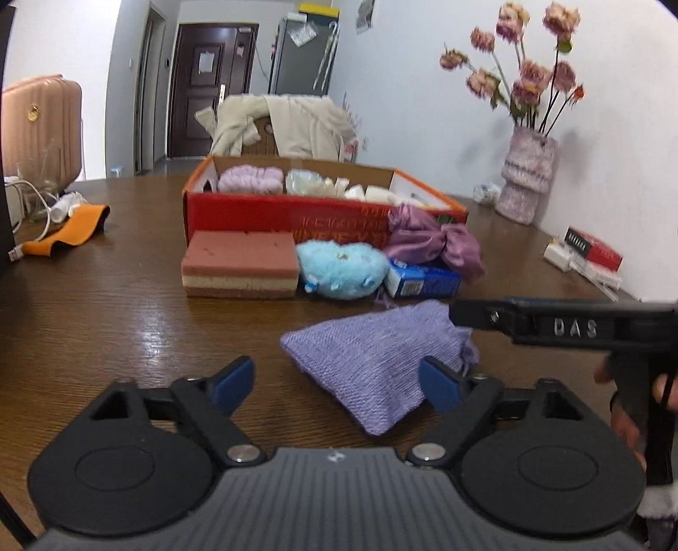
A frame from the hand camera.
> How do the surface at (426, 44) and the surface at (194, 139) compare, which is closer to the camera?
surface at (426, 44)
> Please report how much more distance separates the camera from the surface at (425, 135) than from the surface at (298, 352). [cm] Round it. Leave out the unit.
103
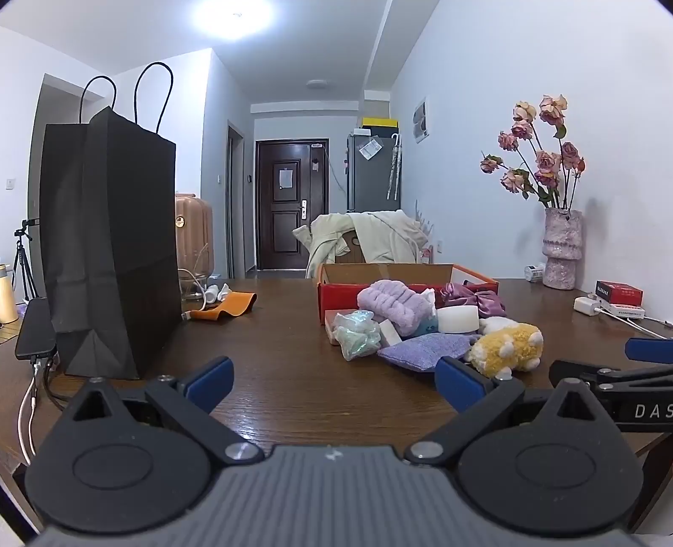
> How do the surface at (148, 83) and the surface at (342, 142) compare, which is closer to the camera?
surface at (148, 83)
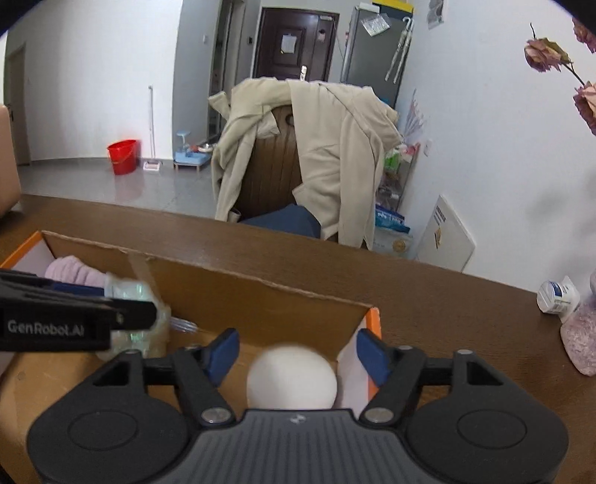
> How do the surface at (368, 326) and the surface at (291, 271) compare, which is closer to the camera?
surface at (368, 326)
